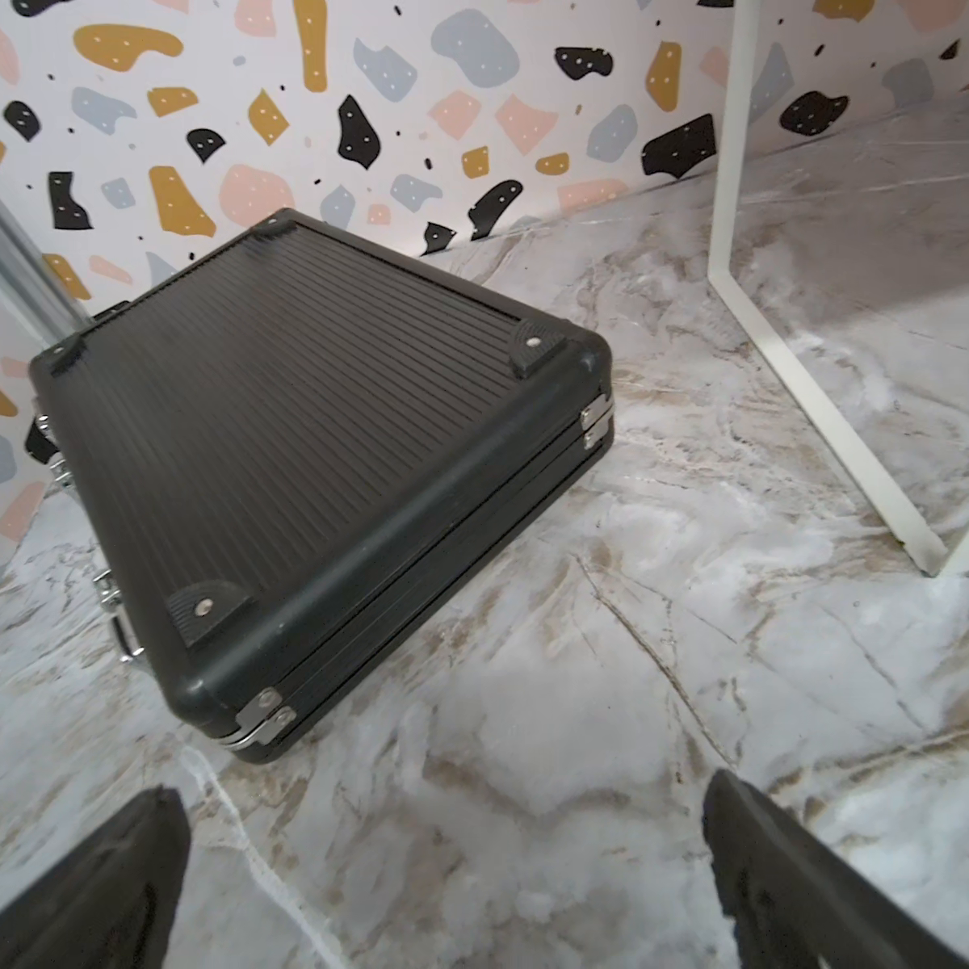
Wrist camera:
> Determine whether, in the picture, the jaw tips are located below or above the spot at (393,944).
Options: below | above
above
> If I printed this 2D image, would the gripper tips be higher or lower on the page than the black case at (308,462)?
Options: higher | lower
lower
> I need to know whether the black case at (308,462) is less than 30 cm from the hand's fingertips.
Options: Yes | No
Yes
